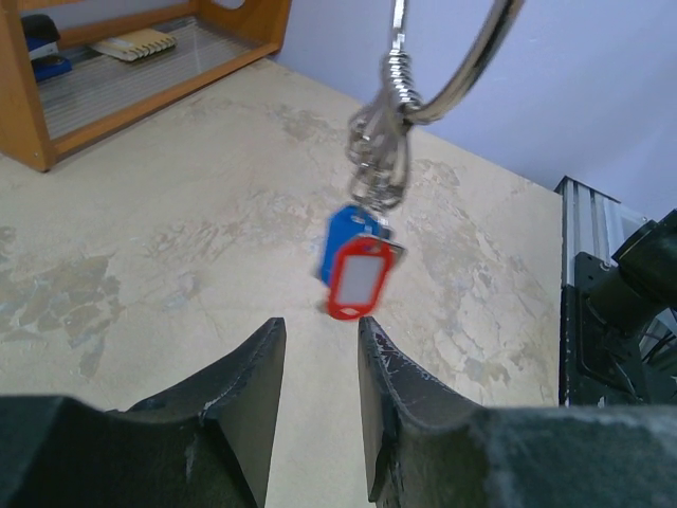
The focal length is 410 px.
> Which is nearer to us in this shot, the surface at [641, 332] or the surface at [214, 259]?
The surface at [214, 259]
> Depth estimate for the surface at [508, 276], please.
49.4 cm
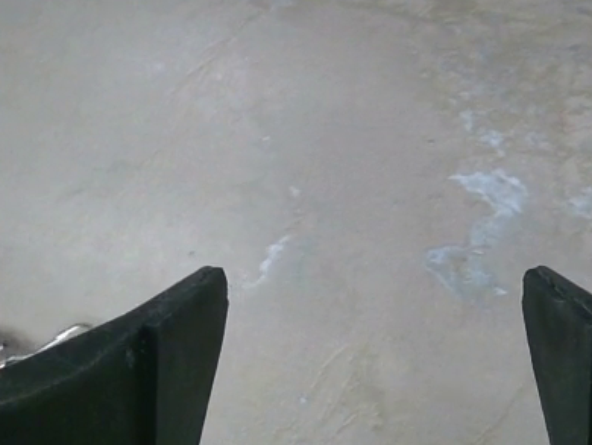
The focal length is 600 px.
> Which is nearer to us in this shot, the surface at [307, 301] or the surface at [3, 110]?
The surface at [307, 301]
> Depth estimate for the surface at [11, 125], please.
30.5 cm
